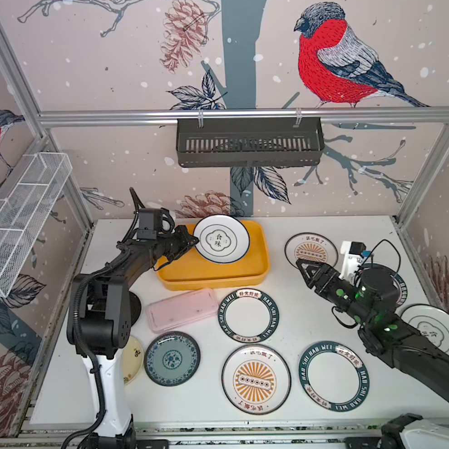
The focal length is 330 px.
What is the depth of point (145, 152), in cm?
106.5
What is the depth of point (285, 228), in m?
1.212
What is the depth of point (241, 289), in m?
1.015
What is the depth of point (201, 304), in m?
0.981
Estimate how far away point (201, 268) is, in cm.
97.2
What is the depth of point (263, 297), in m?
1.004
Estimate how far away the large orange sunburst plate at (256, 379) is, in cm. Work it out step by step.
Edges: (221, 379), (291, 379)
Actual size ≈ 17.8 cm
Apparent size = 291 − 221 = 70 px
Distance from the camera = focal length × actual size ÷ apparent size = 330 × 17.8 ÷ 70 = 83.9 cm
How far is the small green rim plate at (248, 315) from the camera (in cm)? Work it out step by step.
Edges: (218, 315), (279, 315)
Actual size ≈ 18.1 cm
Apparent size = 279 − 218 = 61 px
Distance from the camera = focal length × actual size ÷ apparent size = 330 × 18.1 ÷ 61 = 97.9 cm
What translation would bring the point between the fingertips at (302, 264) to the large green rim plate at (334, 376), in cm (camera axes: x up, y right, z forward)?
-29.3, 9.7, 6.0
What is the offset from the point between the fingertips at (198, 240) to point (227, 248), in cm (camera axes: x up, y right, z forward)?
-2.2, 9.0, 0.6
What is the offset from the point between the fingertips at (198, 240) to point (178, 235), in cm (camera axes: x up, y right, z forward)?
1.3, -4.6, -9.3
